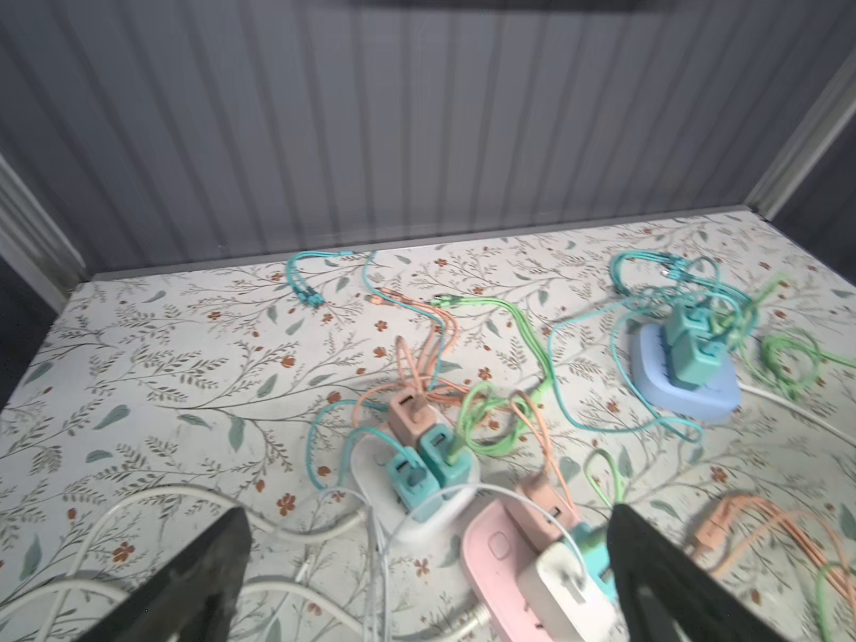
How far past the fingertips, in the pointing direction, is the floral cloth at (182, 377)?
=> 274 mm
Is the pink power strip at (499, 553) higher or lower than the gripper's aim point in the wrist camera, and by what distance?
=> down 204 mm
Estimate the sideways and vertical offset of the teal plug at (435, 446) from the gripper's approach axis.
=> right 9 mm, down 123 mm
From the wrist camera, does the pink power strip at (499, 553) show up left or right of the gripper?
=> right
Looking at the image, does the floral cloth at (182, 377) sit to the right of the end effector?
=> no
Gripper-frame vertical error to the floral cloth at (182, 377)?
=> down 147 mm
